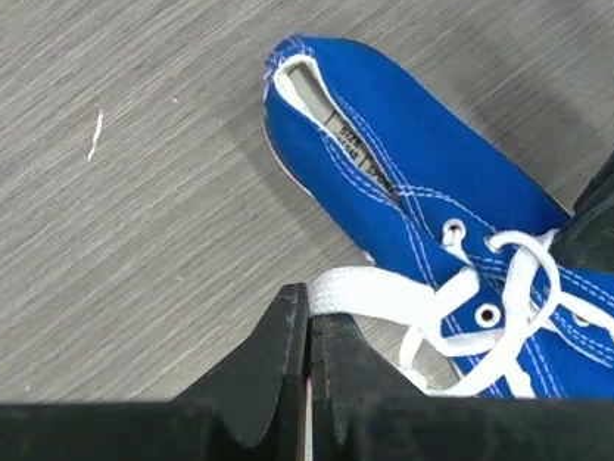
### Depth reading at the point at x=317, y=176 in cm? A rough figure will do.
25 cm.

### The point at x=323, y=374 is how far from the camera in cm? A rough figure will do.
9 cm.

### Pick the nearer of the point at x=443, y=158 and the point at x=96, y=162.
The point at x=443, y=158.

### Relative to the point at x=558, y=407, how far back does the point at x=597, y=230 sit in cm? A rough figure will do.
19 cm.

